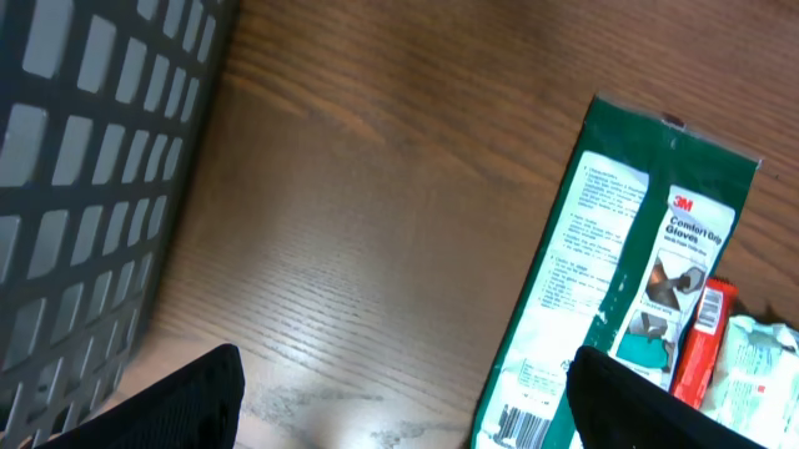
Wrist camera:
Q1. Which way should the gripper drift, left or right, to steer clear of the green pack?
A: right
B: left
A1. B

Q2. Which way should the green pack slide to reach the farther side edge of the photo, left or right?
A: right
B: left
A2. B

